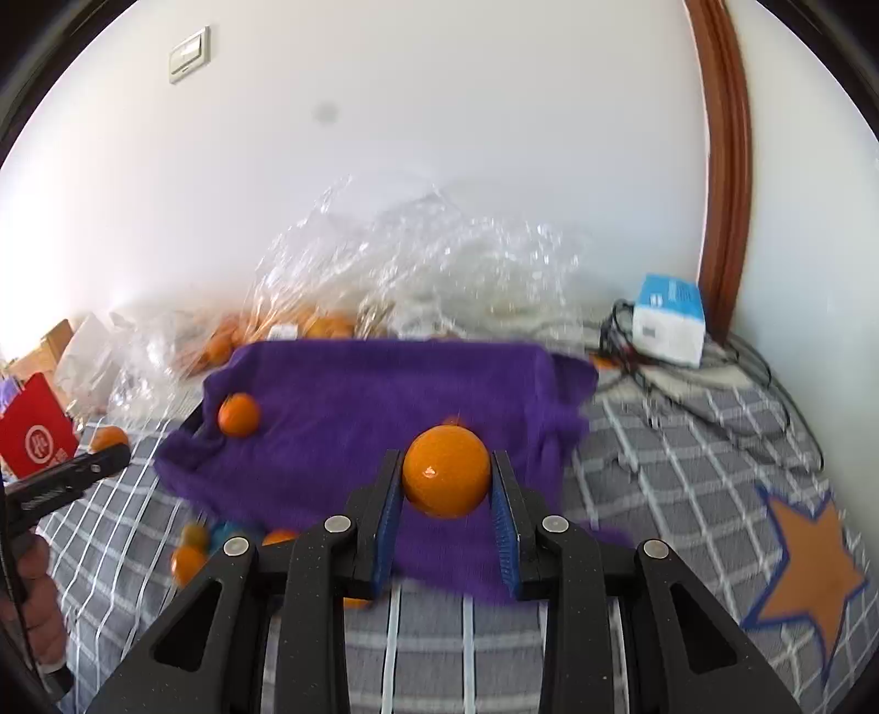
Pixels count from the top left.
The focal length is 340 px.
(1) If a sonar at the camera pinged, whose echo would come back last, the smaller smooth orange fruit near (187, 558) or the small orange near (446, 472)? Return JSON.
Solution: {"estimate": "the smaller smooth orange fruit"}
(2) After a left-right flip of the image, is the small orange near (446, 472) to the left or right of the smaller smooth orange fruit near (187, 558)? Return JSON.
Solution: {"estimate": "left"}
(3) Someone faces the lens and wants the small orange near (446, 472). Starting from the smaller smooth orange fruit near (187, 558), which way should they reach, their right or left? Return JSON.
Solution: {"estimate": "left"}
